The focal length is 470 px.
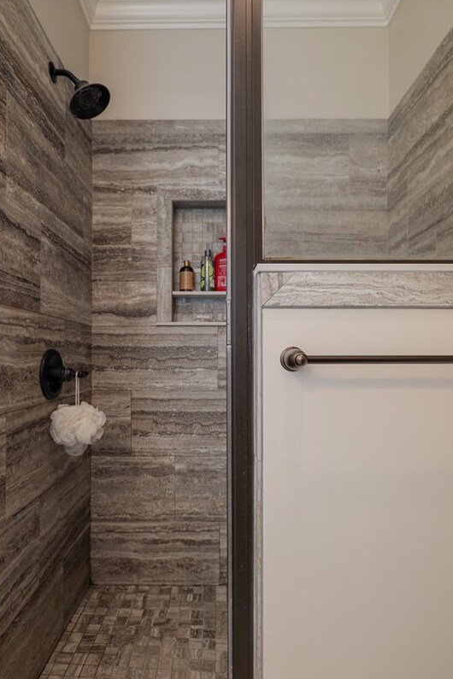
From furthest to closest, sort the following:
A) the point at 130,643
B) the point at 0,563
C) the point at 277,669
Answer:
the point at 130,643, the point at 0,563, the point at 277,669

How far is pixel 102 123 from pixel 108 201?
37cm

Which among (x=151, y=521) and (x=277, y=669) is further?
(x=151, y=521)

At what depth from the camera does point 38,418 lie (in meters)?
1.61

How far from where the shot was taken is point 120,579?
2192 mm

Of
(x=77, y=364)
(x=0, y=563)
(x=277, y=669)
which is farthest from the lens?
(x=77, y=364)

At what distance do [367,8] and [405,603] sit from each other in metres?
1.19

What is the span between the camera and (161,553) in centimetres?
221

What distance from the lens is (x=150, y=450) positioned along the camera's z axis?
2243 millimetres

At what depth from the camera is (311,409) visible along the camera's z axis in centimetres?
91

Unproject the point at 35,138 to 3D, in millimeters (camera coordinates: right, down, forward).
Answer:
(-645, -677, 1592)

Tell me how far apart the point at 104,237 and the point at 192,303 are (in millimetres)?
525

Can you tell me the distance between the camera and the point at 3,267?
136 centimetres

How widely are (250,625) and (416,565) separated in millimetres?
341

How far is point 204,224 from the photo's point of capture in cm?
234

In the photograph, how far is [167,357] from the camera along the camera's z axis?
2258 millimetres

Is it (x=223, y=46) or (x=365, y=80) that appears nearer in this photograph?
(x=365, y=80)

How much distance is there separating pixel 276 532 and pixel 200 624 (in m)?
1.25

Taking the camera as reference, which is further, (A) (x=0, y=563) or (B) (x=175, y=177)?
(B) (x=175, y=177)

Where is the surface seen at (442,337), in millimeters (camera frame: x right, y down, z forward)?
(414, -3, 921)

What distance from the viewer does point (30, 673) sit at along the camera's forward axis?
57.7 inches

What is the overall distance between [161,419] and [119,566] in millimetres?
720

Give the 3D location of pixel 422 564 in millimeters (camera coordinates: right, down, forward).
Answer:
(374, 432, 905)
